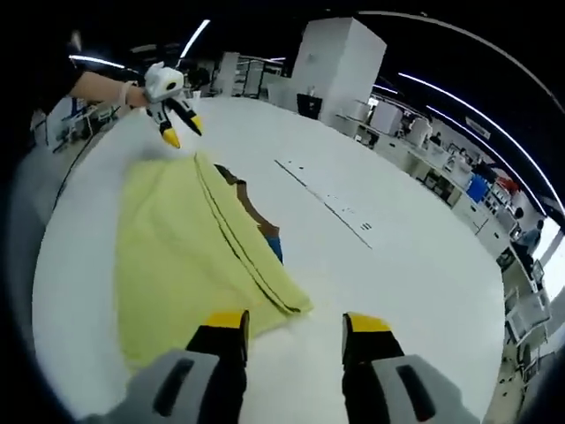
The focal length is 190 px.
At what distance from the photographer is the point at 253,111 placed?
0.879m

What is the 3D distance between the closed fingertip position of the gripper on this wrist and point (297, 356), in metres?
0.065

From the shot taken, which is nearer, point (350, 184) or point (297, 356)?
point (297, 356)

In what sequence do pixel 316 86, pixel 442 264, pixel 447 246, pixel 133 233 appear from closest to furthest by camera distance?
pixel 133 233 → pixel 442 264 → pixel 447 246 → pixel 316 86

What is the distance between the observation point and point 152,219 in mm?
198

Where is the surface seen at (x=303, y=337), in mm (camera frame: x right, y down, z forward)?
(10, 107, 153)

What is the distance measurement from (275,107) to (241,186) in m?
1.205

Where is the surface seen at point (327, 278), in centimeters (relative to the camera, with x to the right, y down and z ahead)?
(4.1, 6.4, 21.2)

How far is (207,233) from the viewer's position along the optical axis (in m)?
0.208

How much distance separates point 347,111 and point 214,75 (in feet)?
14.971

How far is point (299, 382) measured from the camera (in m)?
0.118

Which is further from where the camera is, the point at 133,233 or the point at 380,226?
the point at 380,226

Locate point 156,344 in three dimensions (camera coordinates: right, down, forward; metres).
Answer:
(-0.115, 0.101, 0.101)

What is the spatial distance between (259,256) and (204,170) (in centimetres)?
21.8

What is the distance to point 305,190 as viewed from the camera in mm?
348

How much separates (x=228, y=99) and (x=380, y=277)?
1.604 m

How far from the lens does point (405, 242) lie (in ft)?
1.017

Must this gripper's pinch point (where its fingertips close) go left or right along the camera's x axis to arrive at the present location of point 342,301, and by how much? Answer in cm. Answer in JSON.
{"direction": "right", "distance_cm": 4.6}

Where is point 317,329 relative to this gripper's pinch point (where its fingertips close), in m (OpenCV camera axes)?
(0.013, 0.048, 0.035)

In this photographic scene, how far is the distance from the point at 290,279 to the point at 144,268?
6.51 inches

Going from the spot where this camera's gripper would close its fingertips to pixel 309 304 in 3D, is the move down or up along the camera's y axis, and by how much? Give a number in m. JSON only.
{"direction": "down", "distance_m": 0.025}

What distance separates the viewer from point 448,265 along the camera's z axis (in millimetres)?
294

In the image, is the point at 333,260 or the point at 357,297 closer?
the point at 357,297

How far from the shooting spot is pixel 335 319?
174 mm

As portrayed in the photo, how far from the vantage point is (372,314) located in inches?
7.31

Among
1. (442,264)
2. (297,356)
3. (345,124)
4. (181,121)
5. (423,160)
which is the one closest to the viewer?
(297,356)
